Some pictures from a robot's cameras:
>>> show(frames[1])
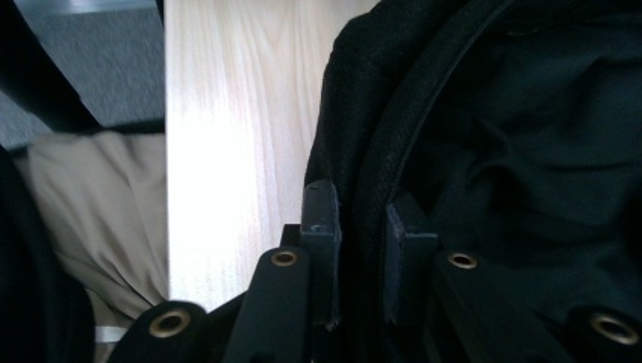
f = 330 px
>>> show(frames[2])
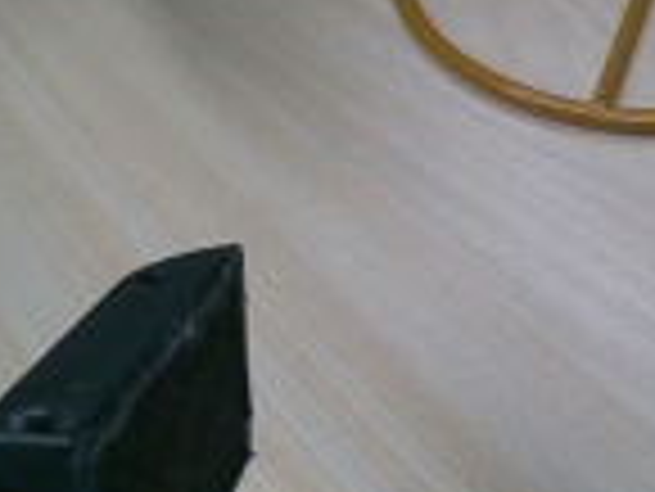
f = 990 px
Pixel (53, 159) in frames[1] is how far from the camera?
280 mm

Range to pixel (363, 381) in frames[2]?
197 mm

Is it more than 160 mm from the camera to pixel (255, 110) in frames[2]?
yes

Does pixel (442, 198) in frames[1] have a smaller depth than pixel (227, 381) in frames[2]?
no

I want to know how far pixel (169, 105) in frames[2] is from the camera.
260 mm

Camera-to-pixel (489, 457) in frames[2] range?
180 mm

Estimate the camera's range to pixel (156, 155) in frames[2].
250 mm

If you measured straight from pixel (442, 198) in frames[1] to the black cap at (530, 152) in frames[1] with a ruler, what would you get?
58 mm

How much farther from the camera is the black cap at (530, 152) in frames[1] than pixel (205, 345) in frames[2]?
91 mm

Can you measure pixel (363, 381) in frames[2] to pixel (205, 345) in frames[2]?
116 mm

